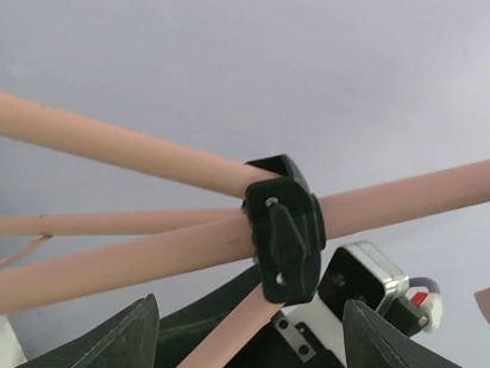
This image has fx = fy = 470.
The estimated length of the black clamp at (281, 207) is 57 mm.
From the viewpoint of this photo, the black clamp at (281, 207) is 170 mm away.
